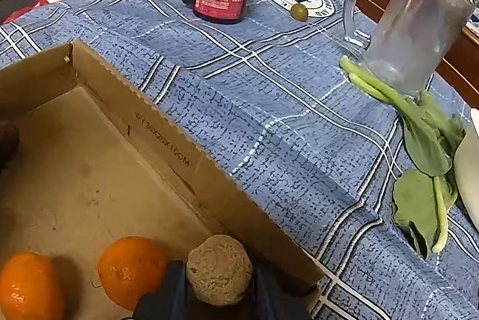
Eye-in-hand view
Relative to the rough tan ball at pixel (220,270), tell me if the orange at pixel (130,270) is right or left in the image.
left

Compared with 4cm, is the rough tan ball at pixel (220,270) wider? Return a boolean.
false

